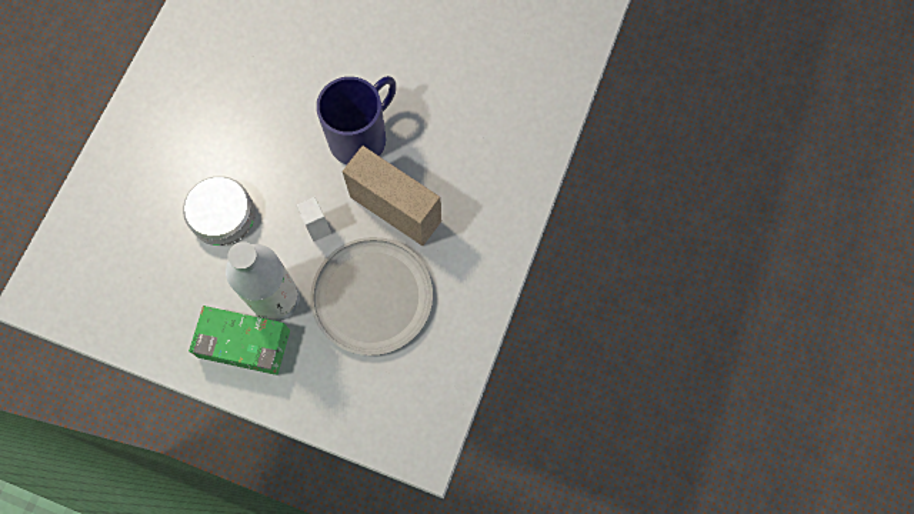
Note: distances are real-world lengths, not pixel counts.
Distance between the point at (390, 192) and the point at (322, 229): 11 centimetres
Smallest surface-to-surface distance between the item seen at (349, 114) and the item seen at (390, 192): 1 centimetre
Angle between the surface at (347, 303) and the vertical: 90°
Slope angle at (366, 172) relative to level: 0°
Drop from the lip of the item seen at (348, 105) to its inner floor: 10 centimetres
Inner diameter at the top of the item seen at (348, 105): 7 centimetres
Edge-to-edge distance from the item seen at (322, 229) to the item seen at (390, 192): 4 centimetres
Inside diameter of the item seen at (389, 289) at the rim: 14 centimetres
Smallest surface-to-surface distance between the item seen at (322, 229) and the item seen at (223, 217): 6 centimetres
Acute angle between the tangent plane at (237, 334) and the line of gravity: 90°
